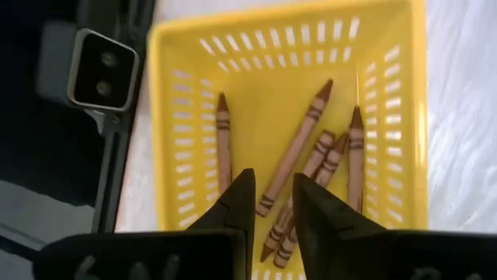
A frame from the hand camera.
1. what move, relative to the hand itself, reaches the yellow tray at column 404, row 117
49mm right, 30mm up, 1mm forward
